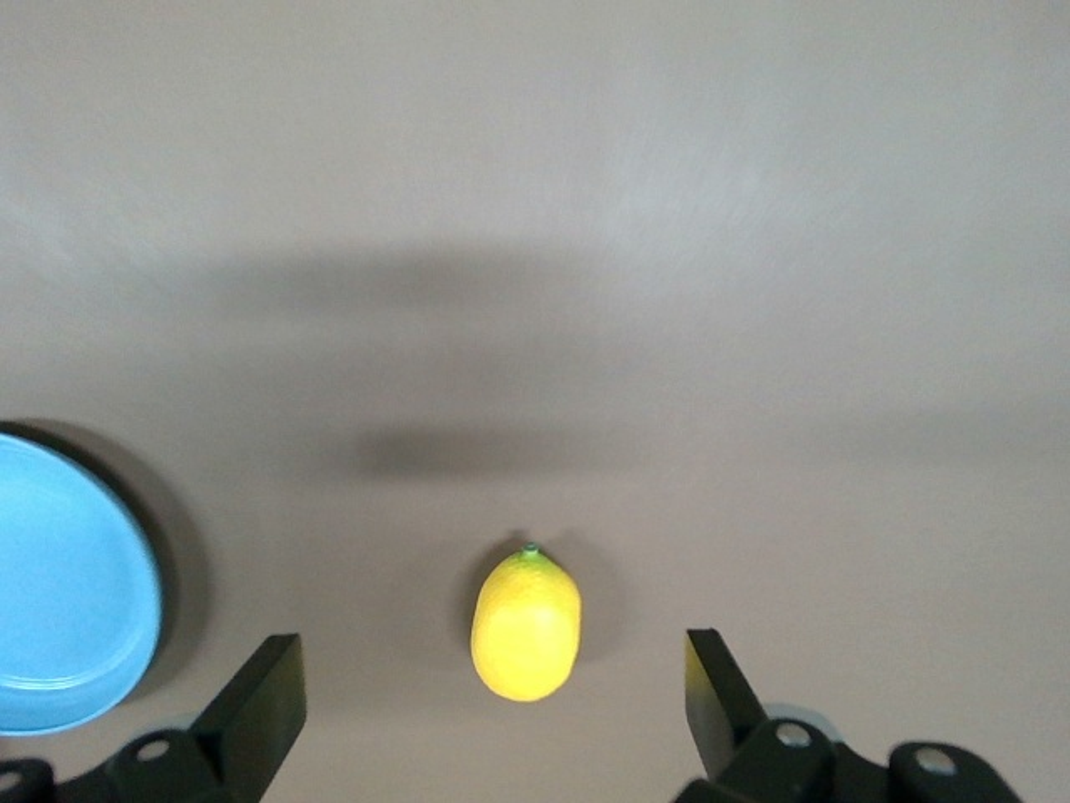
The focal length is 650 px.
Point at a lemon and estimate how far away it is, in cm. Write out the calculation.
Position in the image: (527, 626)
Endpoints: (521, 702), (532, 542)
Apparent size = sqrt((532 - 521)^2 + (702 - 542)^2) = 160 px
Real size ≈ 8.8 cm
Depth = focal length * real size / apparent size = 650 * 8.8 / 160 = 35.8 cm
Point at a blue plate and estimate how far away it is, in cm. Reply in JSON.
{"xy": [59, 584], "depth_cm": 40.1}
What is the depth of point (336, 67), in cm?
33.2
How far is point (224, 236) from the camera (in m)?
0.35
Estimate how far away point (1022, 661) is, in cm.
40.4
